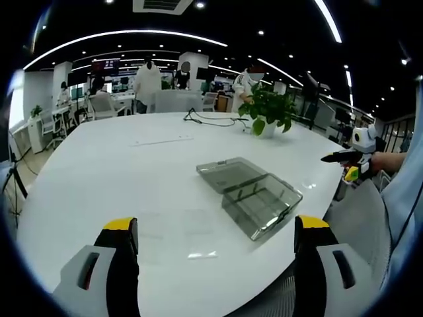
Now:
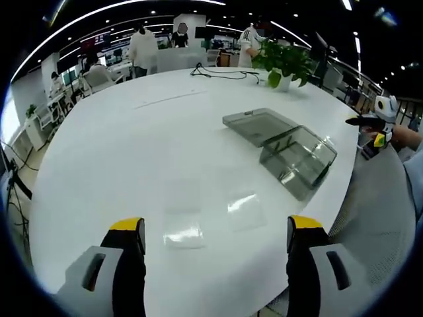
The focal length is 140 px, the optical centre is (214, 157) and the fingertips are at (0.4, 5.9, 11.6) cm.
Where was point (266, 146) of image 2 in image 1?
[226, 194]
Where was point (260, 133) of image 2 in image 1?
[226, 181]
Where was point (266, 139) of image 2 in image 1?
[226, 188]
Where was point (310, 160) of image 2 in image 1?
[276, 205]
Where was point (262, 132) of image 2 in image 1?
[227, 180]
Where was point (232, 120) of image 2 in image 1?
[204, 169]
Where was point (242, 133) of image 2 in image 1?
[209, 181]
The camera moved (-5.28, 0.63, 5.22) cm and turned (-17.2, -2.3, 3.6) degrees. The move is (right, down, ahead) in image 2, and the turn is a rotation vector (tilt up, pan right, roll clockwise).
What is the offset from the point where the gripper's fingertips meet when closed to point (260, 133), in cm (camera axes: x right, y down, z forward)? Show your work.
In image 1: (226, 181)
Lens distortion: too large to triangulate
Depth by eye ≈ 27.4 cm
Right of the camera ≈ 9.3 cm
Down from the camera ≈ -5.1 cm
Offset = (right, down, depth) - fingertips = (9.3, -5.1, 27.4) - (0.4, 5.9, 11.6) = (8.9, -11.0, 15.8) cm
Between the fingers? no
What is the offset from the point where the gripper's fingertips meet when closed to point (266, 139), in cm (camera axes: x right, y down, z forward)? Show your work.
In image 1: (226, 188)
Lens distortion: too large to triangulate
Depth by eye ≈ 25.7 cm
Right of the camera ≈ 10.1 cm
Down from the camera ≈ -3.5 cm
Offset = (right, down, depth) - fingertips = (10.1, -3.5, 25.7) - (0.4, 5.9, 11.6) = (9.7, -9.4, 14.1) cm
Between the fingers? no
